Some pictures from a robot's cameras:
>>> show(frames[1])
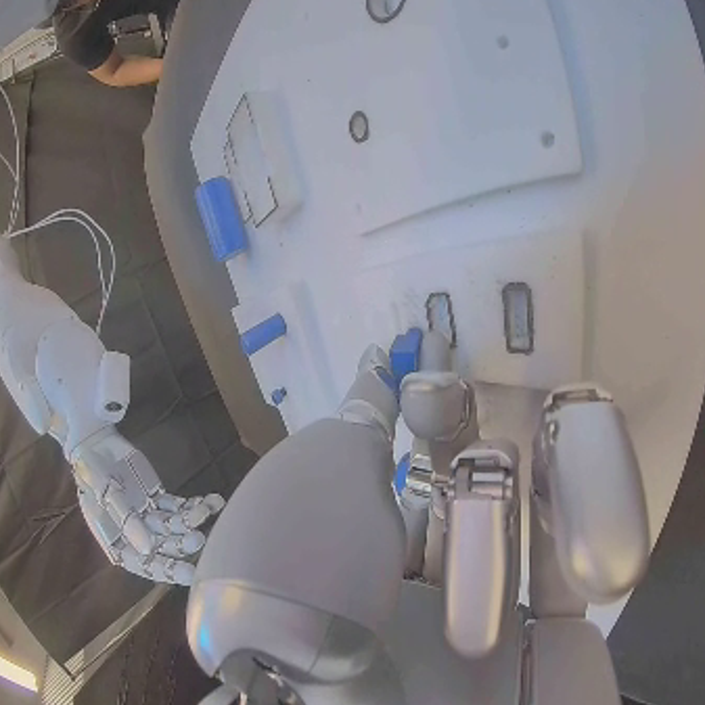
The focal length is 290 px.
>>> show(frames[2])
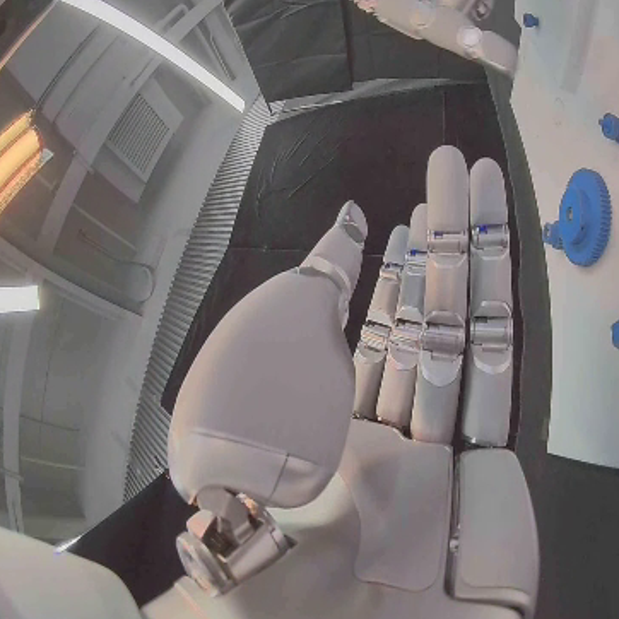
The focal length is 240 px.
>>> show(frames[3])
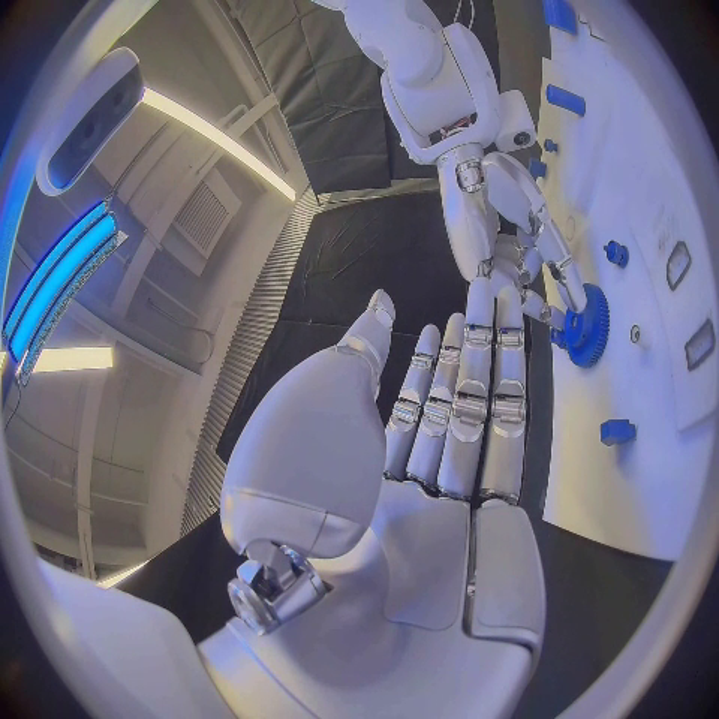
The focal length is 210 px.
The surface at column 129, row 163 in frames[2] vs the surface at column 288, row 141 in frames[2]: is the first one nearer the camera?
Nope

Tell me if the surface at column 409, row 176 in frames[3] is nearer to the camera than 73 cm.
Nope

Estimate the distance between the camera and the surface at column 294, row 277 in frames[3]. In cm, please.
124.9 cm

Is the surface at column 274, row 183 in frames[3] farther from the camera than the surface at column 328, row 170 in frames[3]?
Yep

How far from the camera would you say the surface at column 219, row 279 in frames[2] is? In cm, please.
116.3 cm

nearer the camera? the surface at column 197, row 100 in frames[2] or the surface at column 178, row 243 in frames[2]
The surface at column 178, row 243 in frames[2]

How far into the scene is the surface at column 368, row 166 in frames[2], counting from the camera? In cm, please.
86.8 cm

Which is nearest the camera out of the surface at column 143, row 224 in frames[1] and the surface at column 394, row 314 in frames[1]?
The surface at column 394, row 314 in frames[1]

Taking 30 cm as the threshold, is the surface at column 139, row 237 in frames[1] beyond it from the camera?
Yep

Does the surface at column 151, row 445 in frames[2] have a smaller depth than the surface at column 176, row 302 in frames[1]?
Nope

